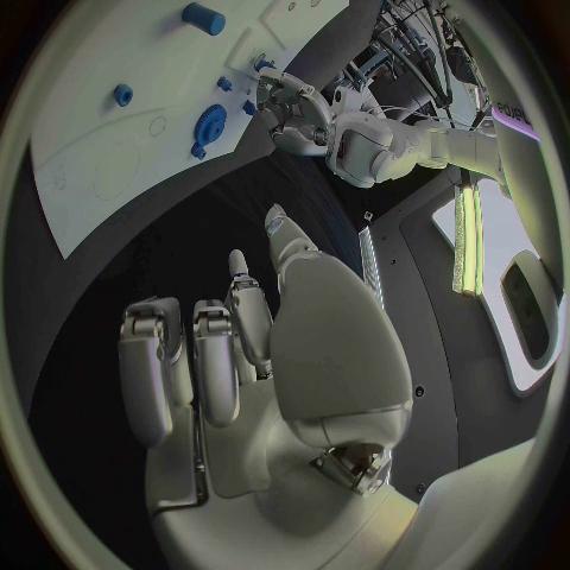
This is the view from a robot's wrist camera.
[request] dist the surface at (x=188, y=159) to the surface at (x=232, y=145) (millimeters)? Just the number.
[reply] 147
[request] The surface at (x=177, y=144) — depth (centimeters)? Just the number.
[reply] 17.9
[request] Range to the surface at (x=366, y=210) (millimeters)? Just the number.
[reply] 2241
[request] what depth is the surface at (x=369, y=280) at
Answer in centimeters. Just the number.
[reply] 177.3
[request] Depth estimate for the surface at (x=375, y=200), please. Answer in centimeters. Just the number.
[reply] 209.2
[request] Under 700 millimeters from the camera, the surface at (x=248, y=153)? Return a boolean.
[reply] True
